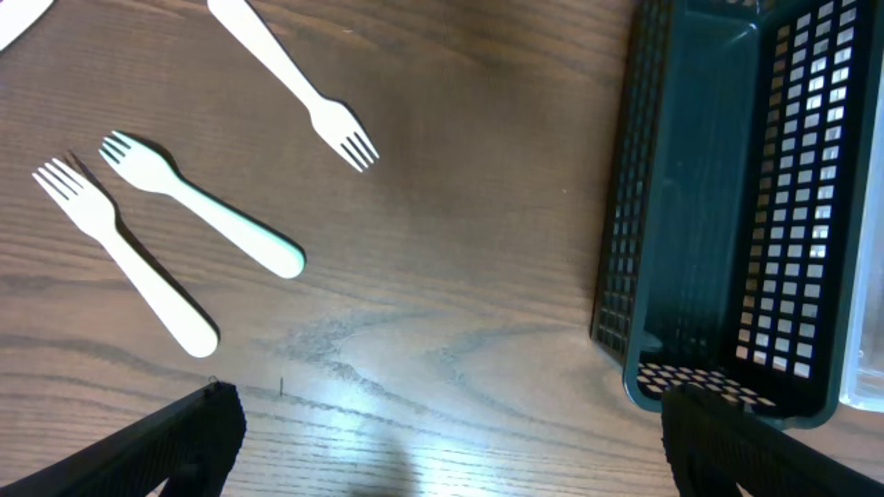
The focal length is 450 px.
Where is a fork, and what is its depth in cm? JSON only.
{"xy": [87, 206], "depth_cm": 30.1}
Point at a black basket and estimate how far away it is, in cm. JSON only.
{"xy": [747, 133], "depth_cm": 33.9}
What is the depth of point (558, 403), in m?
0.33
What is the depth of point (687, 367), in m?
0.33
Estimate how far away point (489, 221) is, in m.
0.33
